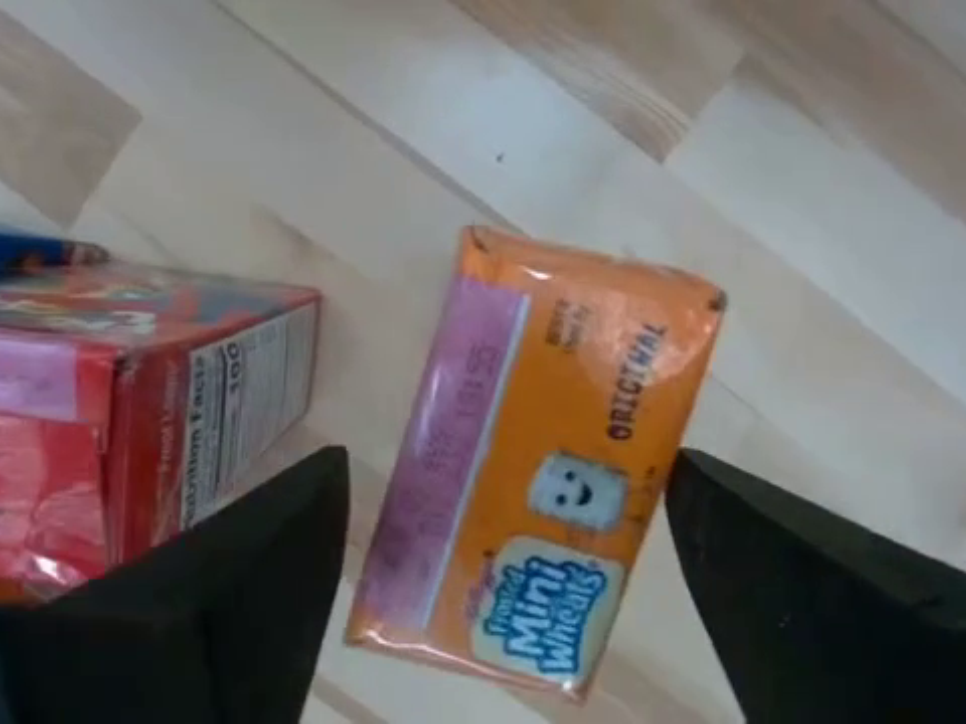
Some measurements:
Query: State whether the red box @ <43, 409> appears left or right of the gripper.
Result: left
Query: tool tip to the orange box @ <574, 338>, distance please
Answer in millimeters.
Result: 28 millimeters
